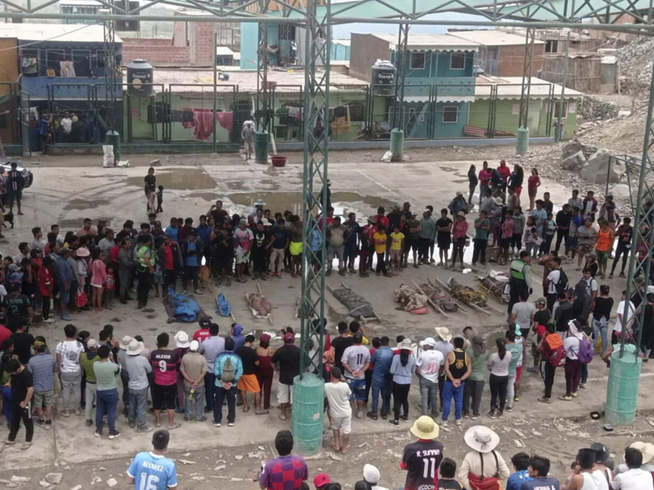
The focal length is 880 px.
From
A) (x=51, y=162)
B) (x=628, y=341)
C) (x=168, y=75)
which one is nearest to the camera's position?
(x=628, y=341)

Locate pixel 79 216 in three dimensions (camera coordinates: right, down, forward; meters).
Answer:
(-6.38, -0.74, 22.64)

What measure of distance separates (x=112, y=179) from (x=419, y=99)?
45.6 ft

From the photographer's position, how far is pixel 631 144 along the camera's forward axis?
31.0 m

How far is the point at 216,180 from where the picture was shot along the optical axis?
91.1 ft

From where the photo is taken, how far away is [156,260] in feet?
54.1

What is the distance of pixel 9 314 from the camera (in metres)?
13.7

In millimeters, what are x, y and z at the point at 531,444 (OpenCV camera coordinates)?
(2878, 2806, 12376)

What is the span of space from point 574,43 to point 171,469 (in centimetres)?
5247

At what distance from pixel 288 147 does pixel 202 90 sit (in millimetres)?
3884

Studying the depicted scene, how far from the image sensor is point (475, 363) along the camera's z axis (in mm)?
12555

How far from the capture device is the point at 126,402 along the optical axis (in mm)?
12273

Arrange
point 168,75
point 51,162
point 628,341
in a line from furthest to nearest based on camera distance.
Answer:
point 168,75 > point 51,162 > point 628,341

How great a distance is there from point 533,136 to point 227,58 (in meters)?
26.6

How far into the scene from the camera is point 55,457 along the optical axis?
37.2ft

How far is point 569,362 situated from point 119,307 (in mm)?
8211

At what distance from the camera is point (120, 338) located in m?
15.0

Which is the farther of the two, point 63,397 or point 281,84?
point 281,84

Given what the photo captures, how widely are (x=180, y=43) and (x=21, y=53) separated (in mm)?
28443

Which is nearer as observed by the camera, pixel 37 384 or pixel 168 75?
pixel 37 384

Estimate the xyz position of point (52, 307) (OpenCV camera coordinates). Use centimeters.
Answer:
(-509, 117, 1631)

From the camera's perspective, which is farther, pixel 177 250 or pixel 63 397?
pixel 177 250

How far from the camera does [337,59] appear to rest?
170 ft
